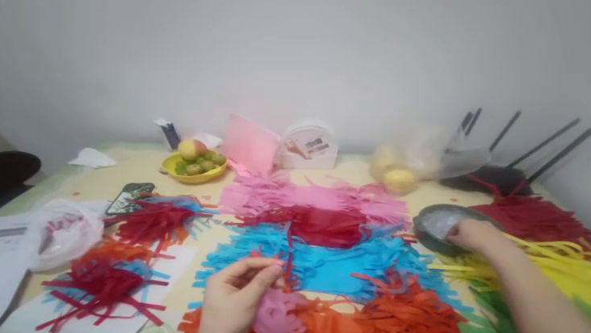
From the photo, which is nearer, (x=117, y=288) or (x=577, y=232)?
(x=117, y=288)

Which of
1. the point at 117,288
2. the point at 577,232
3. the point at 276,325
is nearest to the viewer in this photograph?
the point at 276,325

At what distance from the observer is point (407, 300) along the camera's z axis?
38.7 cm

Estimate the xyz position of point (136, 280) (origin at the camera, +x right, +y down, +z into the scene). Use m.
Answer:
(-0.278, 0.259, 0.385)

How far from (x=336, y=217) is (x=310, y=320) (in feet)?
0.975

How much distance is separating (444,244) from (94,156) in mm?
1043

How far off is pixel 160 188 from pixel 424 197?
2.450 feet

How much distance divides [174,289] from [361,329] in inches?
13.14

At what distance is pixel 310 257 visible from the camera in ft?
1.534

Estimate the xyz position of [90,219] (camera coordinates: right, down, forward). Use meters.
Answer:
(-0.422, 0.141, 0.486)

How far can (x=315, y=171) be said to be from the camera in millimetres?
805

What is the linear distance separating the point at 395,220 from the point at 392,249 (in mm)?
156

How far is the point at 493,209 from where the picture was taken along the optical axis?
25.96 inches

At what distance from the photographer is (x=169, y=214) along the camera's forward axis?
0.541m

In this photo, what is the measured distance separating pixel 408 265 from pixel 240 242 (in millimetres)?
331

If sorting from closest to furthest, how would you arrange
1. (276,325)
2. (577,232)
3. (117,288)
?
(276,325) < (117,288) < (577,232)

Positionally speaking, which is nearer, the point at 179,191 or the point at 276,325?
the point at 276,325

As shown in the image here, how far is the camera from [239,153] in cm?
80.2

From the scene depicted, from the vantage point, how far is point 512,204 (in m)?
0.693

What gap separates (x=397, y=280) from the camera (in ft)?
1.361

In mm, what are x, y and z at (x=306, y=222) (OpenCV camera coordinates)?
(27, 172, 575)

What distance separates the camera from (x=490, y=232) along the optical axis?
41.5 cm
